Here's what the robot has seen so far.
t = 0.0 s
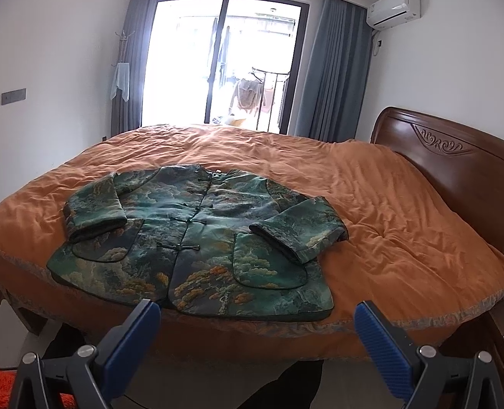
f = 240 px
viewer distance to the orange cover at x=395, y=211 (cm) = 78
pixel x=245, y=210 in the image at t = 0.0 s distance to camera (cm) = 59
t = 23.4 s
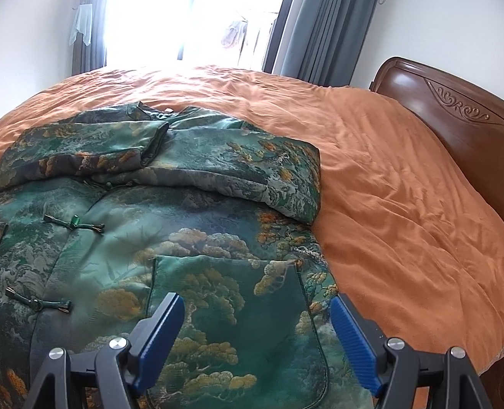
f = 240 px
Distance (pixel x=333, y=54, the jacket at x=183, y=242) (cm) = 243
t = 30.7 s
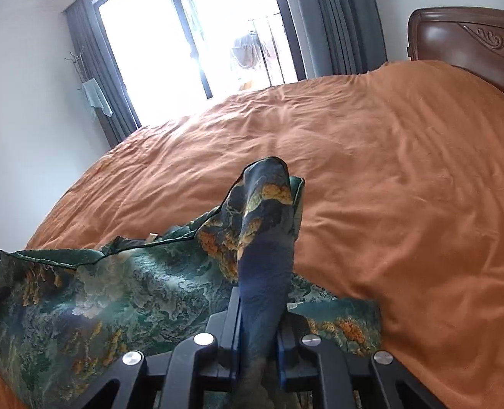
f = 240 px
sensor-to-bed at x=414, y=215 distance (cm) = 25
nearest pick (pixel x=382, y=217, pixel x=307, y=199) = pixel x=382, y=217
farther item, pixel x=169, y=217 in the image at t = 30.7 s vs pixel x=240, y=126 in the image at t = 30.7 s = pixel x=240, y=126 in the image at t = 30.7 s
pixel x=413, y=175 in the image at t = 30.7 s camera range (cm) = 31
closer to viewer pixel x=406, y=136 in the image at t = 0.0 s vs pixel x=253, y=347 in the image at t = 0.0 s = pixel x=253, y=347 in the image at t = 0.0 s
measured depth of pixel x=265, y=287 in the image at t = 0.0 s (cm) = 36
